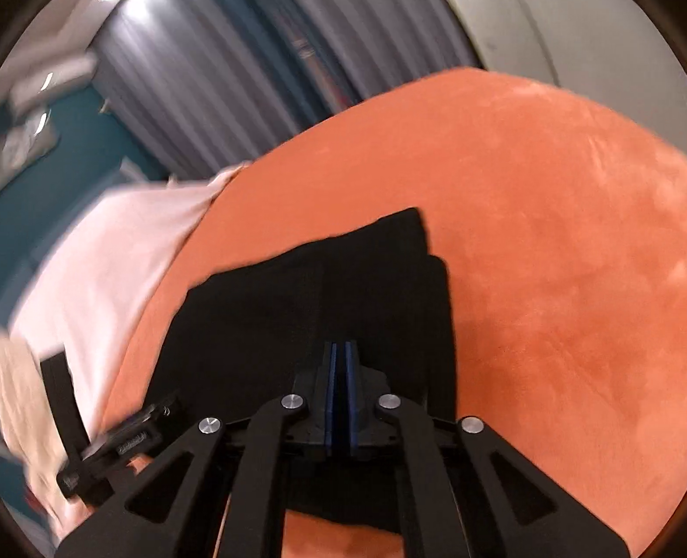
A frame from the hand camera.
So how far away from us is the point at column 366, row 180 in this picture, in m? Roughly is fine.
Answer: About 0.36 m.
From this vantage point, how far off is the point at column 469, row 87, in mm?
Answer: The point at column 469, row 87 sits about 526 mm away.
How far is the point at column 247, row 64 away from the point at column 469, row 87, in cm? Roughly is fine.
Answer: Just about 121 cm.
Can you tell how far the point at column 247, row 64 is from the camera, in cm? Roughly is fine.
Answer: The point at column 247, row 64 sits about 106 cm away.
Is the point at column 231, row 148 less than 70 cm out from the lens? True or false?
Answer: false
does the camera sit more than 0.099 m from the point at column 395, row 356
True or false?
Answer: true
